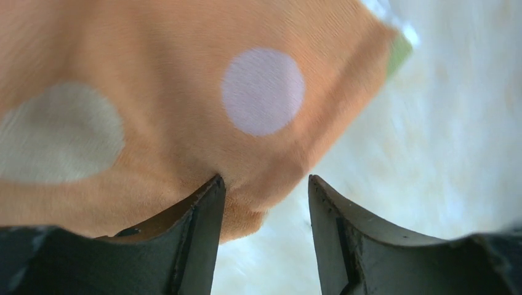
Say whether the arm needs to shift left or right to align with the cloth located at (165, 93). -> Left.
